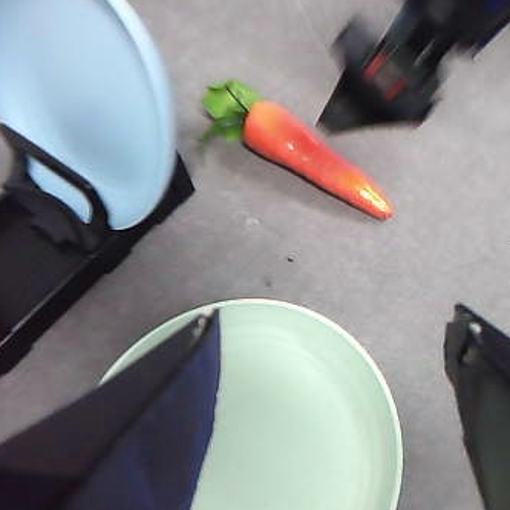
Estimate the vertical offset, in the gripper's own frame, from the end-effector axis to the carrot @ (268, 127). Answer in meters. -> 0.072 m down.
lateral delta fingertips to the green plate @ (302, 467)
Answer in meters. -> 0.020 m to the left.
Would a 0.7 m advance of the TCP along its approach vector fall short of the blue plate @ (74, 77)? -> No.
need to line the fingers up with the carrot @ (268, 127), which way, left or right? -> Left.
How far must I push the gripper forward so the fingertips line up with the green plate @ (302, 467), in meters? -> 0.220 m.
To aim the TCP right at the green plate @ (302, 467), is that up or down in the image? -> Down.
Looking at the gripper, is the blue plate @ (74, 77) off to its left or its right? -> Left.
